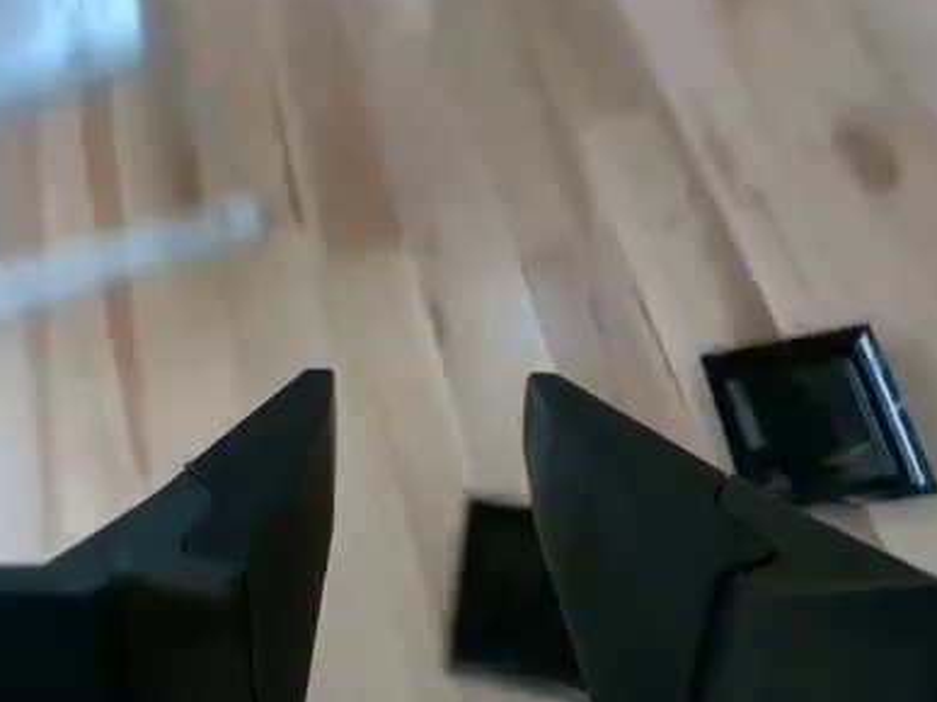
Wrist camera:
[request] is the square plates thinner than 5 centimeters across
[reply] no
